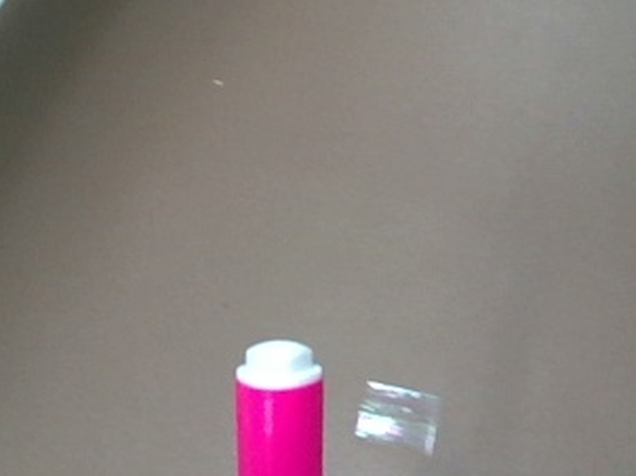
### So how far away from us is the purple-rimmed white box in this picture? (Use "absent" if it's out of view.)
absent

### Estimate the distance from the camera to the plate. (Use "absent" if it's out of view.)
absent

### Looking at this photo, is the pink marker or the surface at column 215, row 380 farther from where the picture was taken? (Use "absent" if it's out of view.)
the surface at column 215, row 380

